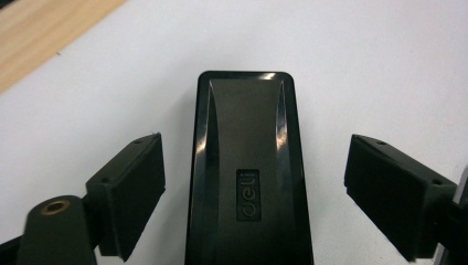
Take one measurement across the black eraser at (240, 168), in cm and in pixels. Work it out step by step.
True size ≈ 4.8 cm
Opposite edges: (192, 168), (302, 168)
Size in pixels = 302 − 192 = 110 px
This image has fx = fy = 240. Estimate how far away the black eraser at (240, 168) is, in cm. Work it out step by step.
Distance from the camera = focal length × true size / size in pixels = 240 × 4.8 / 110 = 10.5 cm
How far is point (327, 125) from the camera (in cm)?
14.8
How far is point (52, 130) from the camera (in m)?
0.142
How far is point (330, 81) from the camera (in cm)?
16.1
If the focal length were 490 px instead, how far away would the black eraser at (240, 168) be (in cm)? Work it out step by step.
Distance from the camera = focal length × true size / size in pixels = 490 × 4.8 / 110 = 21.4 cm
